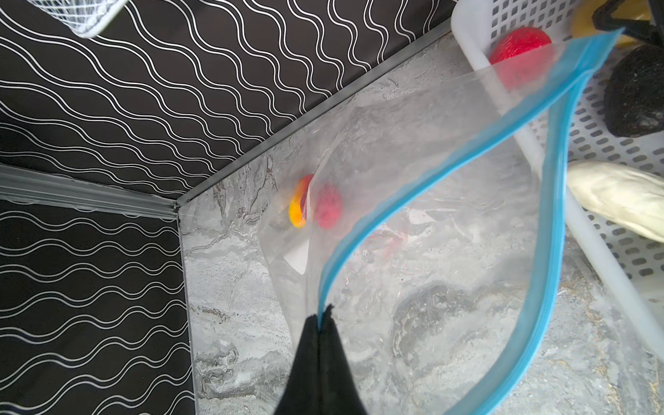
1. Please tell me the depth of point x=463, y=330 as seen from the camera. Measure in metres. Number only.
0.302
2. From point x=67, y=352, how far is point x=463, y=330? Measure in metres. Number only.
0.568
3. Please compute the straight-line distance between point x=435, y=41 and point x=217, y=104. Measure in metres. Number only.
0.366
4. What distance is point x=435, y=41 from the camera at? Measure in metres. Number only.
0.372
